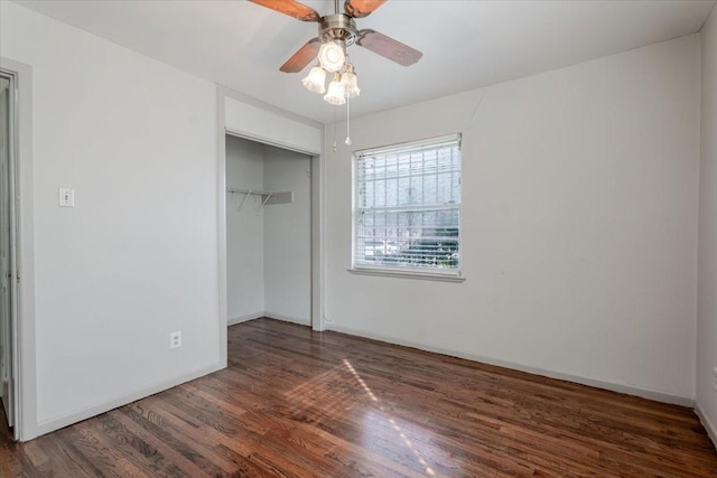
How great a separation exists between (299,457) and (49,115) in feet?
8.08

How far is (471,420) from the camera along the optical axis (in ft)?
7.45

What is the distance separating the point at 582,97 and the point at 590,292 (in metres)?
1.49

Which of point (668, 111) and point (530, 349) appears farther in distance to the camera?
point (530, 349)

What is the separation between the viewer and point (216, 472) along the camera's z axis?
179cm

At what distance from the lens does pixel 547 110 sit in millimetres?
2889

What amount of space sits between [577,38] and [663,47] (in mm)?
618

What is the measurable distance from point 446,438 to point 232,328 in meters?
3.11

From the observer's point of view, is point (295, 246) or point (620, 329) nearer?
point (620, 329)

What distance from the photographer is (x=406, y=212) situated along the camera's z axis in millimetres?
3746

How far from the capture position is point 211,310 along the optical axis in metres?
3.08

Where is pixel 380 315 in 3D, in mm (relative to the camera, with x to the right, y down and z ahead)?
(237, 827, 3896)

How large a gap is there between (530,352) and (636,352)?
719 millimetres

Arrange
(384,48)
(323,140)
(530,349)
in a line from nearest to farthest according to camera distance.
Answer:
(384,48), (530,349), (323,140)

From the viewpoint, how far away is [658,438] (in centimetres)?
205

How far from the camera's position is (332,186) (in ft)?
13.9

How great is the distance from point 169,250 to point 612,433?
320 cm

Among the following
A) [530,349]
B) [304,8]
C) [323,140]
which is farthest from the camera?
[323,140]

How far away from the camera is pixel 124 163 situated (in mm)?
2512

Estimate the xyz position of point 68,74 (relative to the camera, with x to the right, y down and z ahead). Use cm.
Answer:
(-181, -103, 224)

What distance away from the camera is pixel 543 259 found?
9.61 ft

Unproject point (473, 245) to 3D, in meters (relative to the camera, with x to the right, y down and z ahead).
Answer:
(1.05, 0.06, 3.28)

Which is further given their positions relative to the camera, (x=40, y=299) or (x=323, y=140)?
(x=323, y=140)
